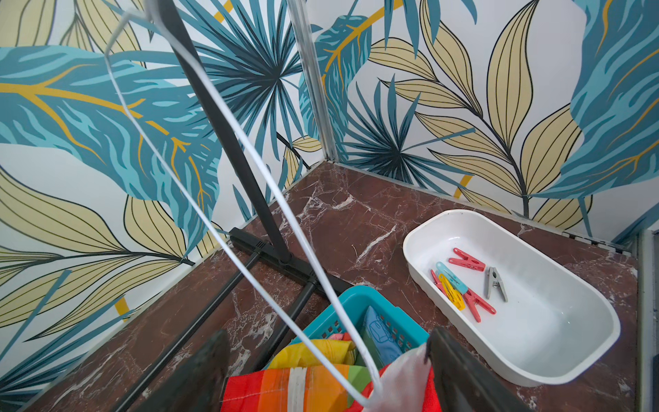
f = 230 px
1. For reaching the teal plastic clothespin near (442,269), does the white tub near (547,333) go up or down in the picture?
up
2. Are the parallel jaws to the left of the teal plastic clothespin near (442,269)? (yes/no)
yes
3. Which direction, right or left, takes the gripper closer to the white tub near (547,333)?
right
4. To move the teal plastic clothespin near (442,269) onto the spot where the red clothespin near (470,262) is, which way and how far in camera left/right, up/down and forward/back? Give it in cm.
6.0 cm right; 0.7 cm up; 2.1 cm forward
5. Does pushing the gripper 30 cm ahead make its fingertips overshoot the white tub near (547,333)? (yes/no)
yes
